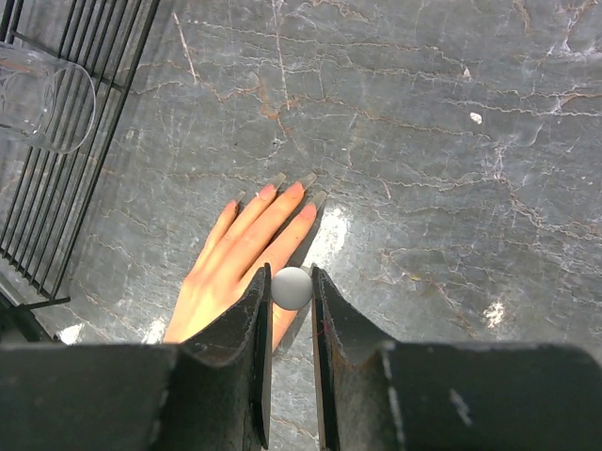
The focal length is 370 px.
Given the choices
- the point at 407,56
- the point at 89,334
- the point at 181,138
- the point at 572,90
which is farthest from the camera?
the point at 89,334

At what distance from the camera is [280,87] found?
0.870 feet

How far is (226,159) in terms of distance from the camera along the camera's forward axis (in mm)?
285

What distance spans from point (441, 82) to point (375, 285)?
0.131 m

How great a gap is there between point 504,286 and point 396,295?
6.1 cm

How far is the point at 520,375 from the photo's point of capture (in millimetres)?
33

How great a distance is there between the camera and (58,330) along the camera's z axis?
0.373 metres

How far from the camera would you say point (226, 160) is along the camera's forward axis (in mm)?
285

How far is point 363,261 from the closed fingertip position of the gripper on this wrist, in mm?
102

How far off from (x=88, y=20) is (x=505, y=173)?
382 millimetres

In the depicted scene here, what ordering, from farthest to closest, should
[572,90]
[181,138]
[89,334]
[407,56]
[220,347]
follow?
[89,334]
[181,138]
[407,56]
[572,90]
[220,347]

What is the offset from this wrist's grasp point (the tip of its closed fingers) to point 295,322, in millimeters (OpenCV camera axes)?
(-1, 48, 113)

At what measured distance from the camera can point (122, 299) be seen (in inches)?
13.13

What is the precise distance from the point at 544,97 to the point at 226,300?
22.3 cm

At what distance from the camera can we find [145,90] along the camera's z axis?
320 millimetres

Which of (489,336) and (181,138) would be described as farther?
(181,138)

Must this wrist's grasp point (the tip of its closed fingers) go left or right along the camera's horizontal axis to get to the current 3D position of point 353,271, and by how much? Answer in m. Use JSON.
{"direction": "right", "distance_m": 0.038}

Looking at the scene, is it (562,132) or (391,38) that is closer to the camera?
(562,132)

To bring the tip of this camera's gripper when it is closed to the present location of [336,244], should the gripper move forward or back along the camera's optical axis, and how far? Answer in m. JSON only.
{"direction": "forward", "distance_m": 0.100}

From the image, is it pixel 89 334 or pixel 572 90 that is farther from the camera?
pixel 89 334

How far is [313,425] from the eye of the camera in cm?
25.7

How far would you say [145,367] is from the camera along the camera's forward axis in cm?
3.4

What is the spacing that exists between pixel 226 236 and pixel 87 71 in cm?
22.0

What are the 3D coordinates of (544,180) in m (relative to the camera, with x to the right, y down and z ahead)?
(0.134, -0.025, 0.200)

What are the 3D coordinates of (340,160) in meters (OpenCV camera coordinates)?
(0.028, -0.044, 0.247)

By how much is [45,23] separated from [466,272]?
17.96 inches

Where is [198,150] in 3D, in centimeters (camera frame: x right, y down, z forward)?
(-8.1, -6.1, 29.6)
